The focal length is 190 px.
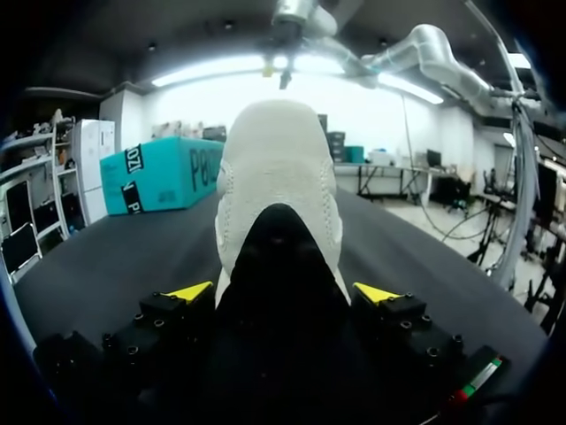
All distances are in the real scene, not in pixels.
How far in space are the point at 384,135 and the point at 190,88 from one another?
12.190 ft

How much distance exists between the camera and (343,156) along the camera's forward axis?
2.691m

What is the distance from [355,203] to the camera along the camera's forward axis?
14.41 inches

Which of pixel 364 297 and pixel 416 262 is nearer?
pixel 364 297

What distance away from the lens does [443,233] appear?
1.814 meters

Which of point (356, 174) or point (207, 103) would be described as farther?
point (356, 174)

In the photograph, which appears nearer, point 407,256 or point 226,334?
point 226,334

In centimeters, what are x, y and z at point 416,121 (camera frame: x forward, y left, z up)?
(286.1, -283.7, 203.8)

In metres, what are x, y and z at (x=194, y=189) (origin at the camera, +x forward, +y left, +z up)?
(0.399, 0.209, 0.064)

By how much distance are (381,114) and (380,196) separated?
5.370ft

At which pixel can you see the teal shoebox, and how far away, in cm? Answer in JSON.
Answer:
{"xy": [164, 173], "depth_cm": 32.9}

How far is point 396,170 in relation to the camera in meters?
3.236

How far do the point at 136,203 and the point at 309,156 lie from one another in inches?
17.33

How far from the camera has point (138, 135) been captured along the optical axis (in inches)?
101.62

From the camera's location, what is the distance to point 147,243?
0.680 ft

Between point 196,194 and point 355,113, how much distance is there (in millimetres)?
3328

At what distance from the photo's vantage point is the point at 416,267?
0.139 m

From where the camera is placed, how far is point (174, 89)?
245.7 cm
